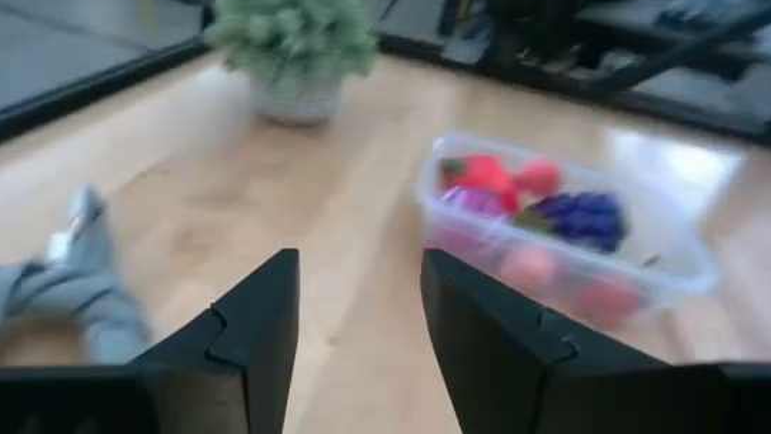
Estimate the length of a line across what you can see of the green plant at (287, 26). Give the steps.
Actual span ≈ 13.9 cm
Edge pixels: (213, 46), (363, 6)
Span in the image = √((363 - 213)² + (46 - 6)²) = 155 px
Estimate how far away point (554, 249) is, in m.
0.259
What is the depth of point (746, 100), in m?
0.717
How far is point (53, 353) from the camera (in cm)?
21.9
